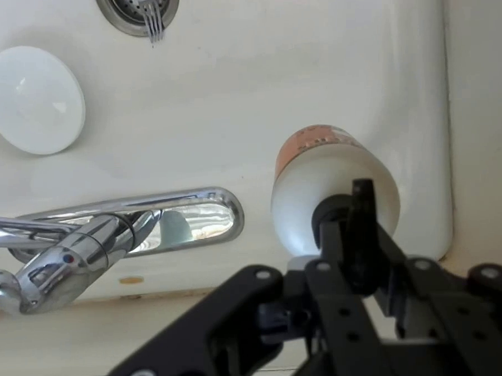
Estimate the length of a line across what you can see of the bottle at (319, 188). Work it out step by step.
Physical size: about 5.9 cm
Endpoints: (271, 201), (388, 171)
Size in the image = sqrt((388 - 271)^2 + (201 - 171)^2) = 121 px
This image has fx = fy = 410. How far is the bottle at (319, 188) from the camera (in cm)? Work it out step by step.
Distance = focal length * physical size / size in the image = 410 * 5.9 / 121 = 20.0 cm
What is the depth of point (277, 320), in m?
0.120
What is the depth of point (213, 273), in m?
0.408
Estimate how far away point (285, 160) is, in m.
0.217
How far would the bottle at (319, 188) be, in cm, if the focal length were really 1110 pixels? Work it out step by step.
Distance = focal length * physical size / size in the image = 1110 * 5.9 / 121 = 54.1 cm
